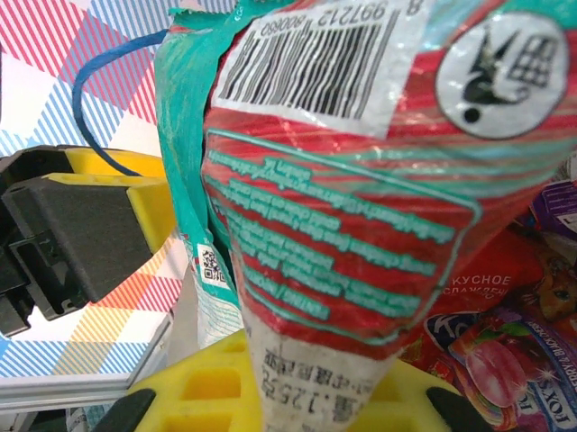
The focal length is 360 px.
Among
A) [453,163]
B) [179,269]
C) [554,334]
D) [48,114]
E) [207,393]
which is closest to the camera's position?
[453,163]

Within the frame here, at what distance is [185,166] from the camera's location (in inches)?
3.36

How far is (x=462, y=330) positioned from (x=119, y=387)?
2.397 ft

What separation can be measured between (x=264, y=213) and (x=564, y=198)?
0.24 metres

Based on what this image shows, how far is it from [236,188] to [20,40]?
485 mm

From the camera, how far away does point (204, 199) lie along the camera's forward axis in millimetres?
85

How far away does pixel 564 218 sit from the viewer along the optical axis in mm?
230

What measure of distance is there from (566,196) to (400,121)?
0.23 metres

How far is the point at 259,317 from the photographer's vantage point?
0.06m

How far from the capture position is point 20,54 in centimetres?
40.5

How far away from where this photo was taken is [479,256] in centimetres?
26.0

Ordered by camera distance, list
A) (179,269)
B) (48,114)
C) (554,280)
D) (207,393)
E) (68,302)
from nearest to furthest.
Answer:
(207,393) → (68,302) → (554,280) → (48,114) → (179,269)

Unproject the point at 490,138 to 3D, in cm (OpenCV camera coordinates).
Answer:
(2.8, -1.1, 4.7)

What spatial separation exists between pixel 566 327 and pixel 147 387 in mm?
288

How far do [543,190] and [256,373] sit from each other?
254mm

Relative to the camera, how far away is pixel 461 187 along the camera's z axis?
4.9 cm

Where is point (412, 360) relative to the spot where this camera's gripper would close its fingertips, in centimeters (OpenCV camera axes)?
(10.5, 8.4, 19.9)

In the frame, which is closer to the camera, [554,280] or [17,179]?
[17,179]

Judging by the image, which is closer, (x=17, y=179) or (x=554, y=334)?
(x=17, y=179)

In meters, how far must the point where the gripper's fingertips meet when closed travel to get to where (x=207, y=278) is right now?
0.03

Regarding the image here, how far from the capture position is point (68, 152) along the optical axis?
21.2 cm

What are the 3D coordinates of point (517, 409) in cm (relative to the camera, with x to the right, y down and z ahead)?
(13.5, 11.1, 20.2)

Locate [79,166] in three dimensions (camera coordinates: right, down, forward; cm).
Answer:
(-12.6, -3.1, 21.6)

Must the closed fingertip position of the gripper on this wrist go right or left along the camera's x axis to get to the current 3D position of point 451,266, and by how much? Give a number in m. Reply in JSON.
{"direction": "right", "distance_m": 0.024}

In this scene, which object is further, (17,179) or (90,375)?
(90,375)

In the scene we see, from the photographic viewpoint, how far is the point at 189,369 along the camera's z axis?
2.76 inches

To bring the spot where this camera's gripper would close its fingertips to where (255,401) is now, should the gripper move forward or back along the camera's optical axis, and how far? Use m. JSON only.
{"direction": "back", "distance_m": 0.034}
